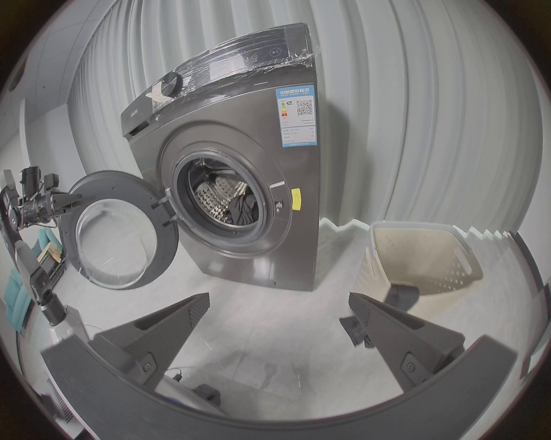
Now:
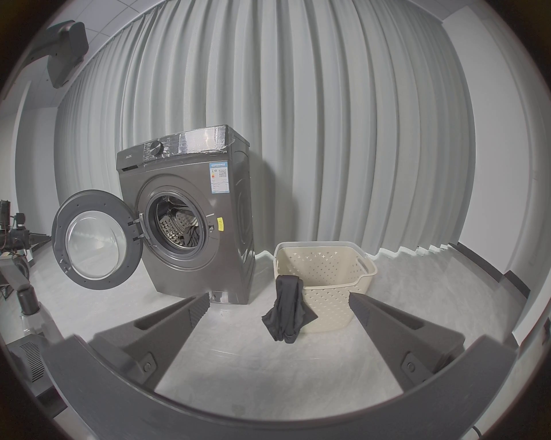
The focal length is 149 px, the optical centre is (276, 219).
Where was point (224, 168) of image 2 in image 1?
[307, 98]
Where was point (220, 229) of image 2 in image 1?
[296, 208]
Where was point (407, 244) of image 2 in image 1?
[477, 224]
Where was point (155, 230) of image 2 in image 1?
[190, 208]
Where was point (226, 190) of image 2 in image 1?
[312, 140]
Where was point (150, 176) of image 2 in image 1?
[169, 131]
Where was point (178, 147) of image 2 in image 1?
[210, 71]
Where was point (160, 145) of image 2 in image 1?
[177, 78]
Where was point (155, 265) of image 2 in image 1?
[197, 249]
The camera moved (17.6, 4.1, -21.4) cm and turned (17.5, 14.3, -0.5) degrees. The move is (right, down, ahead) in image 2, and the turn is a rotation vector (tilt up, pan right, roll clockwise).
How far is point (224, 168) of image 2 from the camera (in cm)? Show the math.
In image 1: (307, 98)
Lens distortion: too large to triangulate
Depth by eye ≈ 49.0 cm
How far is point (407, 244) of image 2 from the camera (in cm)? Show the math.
In image 1: (477, 224)
Lens distortion: too large to triangulate
Depth by eye ≈ 109.6 cm
